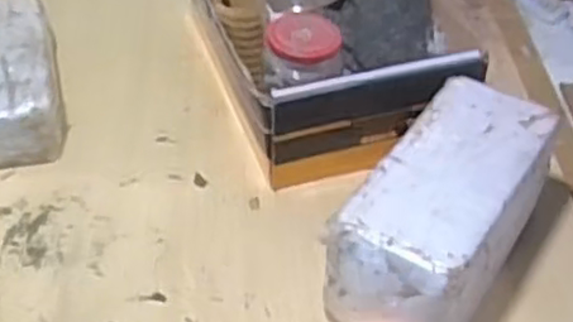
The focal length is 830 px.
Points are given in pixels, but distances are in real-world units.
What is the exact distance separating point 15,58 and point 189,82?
172mm

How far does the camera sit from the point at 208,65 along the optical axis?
87.4cm

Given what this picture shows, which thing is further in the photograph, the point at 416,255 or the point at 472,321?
the point at 472,321

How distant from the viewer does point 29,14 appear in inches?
33.37

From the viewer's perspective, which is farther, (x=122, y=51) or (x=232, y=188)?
(x=122, y=51)

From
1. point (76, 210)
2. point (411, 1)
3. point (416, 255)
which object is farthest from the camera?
point (411, 1)

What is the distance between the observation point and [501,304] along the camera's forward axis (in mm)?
650

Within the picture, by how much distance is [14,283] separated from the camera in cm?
66.2

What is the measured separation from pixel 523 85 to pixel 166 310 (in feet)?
1.57

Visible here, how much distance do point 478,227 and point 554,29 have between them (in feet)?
1.68

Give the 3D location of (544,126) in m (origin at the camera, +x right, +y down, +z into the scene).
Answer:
(0.208, -0.028, 0.665)

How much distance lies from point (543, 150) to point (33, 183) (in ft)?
1.45

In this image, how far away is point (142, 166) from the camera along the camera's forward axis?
2.517ft

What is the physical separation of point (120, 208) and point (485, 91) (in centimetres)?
32.9

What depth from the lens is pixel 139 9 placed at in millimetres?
957

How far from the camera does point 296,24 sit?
741 mm

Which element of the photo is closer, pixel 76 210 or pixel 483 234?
pixel 483 234

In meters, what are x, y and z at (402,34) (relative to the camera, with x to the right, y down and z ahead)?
(0.113, -0.123, 0.798)

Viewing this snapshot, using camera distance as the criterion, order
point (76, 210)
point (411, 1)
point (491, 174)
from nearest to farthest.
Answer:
point (491, 174)
point (76, 210)
point (411, 1)

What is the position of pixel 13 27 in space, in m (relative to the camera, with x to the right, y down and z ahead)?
(-0.271, -0.133, 0.822)

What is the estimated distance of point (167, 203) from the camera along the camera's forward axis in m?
0.73

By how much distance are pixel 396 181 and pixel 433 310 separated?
10.2 centimetres

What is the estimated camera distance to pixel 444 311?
55.8cm
